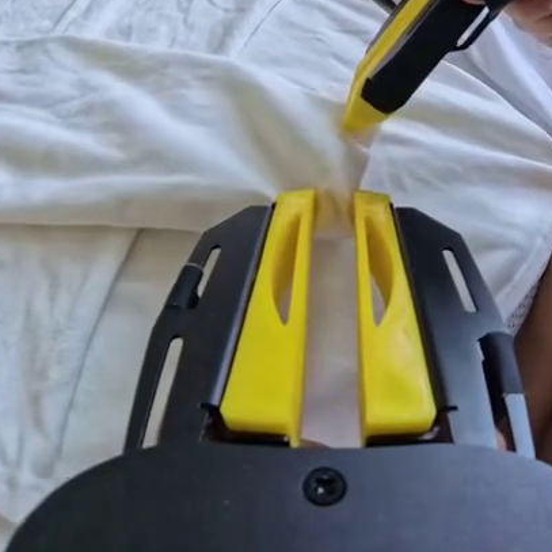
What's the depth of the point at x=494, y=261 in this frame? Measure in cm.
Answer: 21.2
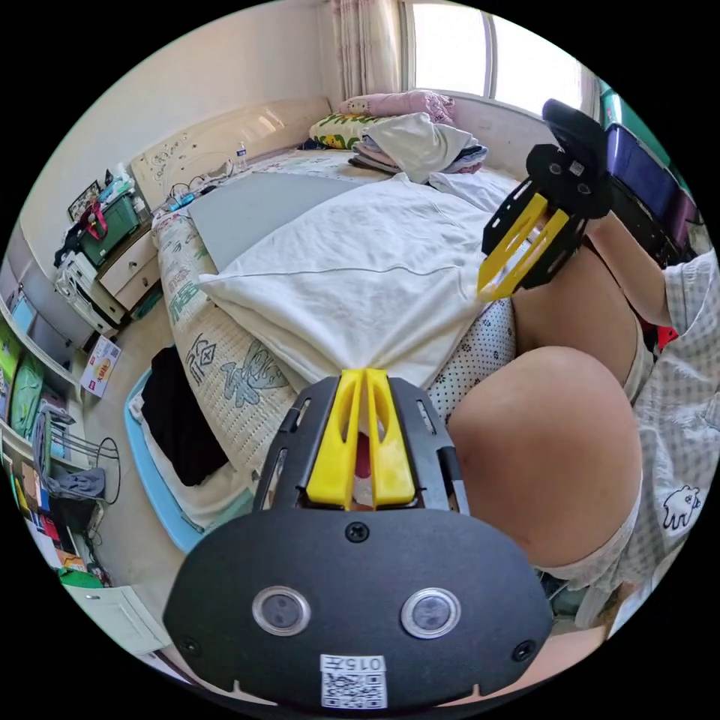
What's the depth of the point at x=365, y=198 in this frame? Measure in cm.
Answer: 35.8
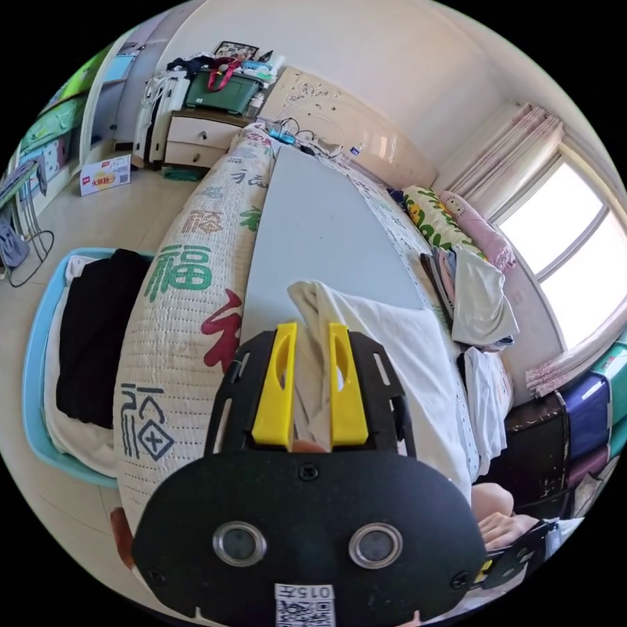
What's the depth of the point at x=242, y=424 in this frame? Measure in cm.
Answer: 6.1
